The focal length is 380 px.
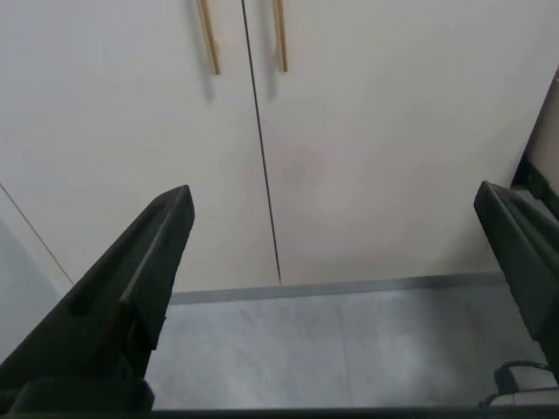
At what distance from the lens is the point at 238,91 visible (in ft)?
1.598

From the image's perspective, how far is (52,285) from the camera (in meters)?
0.725

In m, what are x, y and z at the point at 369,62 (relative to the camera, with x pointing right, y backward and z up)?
(0.112, -0.463, 0.182)

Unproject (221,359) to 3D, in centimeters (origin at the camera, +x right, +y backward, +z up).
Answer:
(-11.4, -76.5, -30.0)

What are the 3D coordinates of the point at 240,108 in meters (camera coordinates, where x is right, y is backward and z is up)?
(-0.050, -0.504, 0.132)

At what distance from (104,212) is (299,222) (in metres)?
0.311

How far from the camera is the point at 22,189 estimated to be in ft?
1.899

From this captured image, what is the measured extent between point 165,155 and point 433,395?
24.34 inches

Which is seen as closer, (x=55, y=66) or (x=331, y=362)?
(x=55, y=66)

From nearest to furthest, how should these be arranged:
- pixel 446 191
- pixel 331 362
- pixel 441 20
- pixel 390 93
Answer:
pixel 441 20 < pixel 390 93 < pixel 446 191 < pixel 331 362

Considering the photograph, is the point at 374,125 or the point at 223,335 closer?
the point at 374,125

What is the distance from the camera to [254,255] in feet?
2.287

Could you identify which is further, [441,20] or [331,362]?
[331,362]

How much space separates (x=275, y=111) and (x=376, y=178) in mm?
194

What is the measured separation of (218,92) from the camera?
0.488 metres

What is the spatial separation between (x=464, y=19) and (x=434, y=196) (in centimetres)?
27.4

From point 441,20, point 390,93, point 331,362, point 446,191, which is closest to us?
point 441,20

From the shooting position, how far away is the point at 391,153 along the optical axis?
55.5 cm

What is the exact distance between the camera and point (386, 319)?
2.615ft

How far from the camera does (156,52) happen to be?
0.454m

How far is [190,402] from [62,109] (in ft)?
1.754

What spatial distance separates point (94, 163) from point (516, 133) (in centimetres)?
61.0

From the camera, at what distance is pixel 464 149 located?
55.1 centimetres
